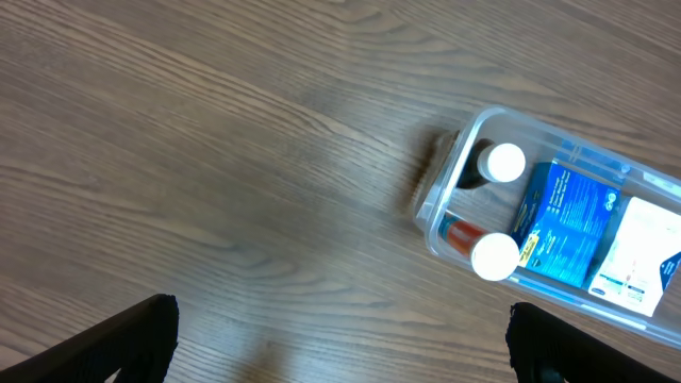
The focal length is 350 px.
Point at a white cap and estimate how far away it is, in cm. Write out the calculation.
Pixel: (502, 157)
Opposite edges: (478, 166), (525, 159)
Size in the image = √((525 − 478)² + (166 − 159)²) = 48 px
True size ≈ 3.4 cm
Depth = focal length × true size / size in the image = 350 × 3.4 / 48 = 24.8 cm
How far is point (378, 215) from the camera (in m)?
0.38
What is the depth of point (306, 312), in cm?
38.0
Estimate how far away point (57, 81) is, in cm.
34.4
